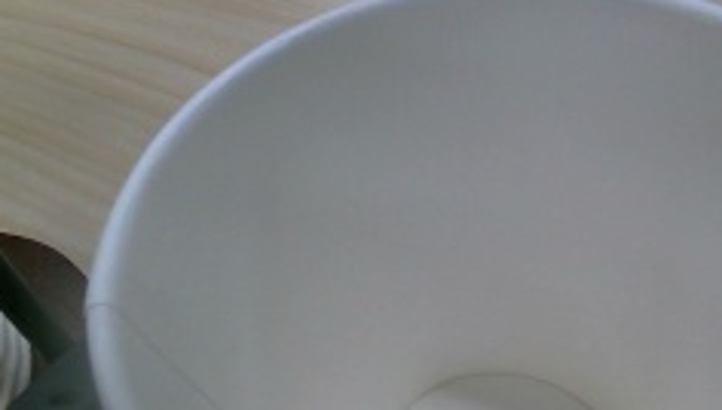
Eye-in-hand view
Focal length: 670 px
* **farther object (point (518,246) | point (7,209)):** point (7,209)
* **distance between point (671,212) and point (677,246):** 0.5 cm
* **point (677,246) depth estimate:** 9.2 cm
* **spatial distance point (640,87) to point (7,209):** 18.5 cm
* **range to point (640,87):** 8.9 cm
* **lens-to-point (659,130) distance:** 8.9 cm
* **camera depth of point (695,206):** 8.9 cm
